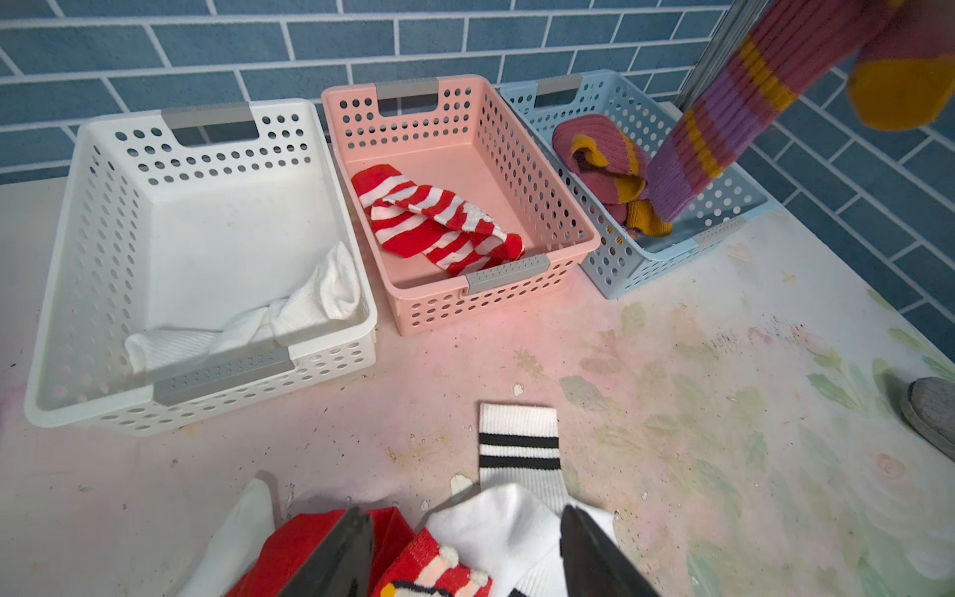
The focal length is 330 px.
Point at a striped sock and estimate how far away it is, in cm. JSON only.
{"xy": [423, 220], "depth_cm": 37.8}
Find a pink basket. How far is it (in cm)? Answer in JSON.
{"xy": [462, 148], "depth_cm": 49.2}
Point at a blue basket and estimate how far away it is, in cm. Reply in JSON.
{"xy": [628, 262], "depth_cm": 34.0}
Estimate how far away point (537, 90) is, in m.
0.46
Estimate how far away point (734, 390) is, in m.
0.36
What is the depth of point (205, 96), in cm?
39.2
